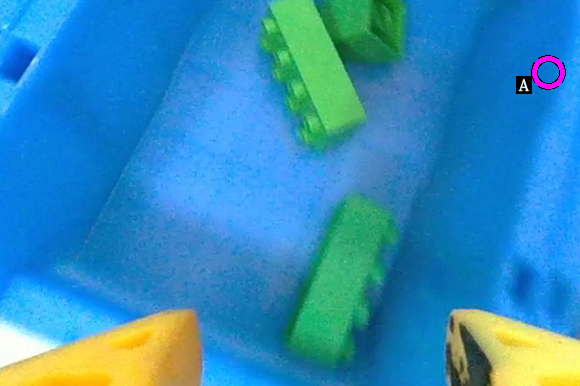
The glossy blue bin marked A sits 11.8 cm from the gripper's fingertips.
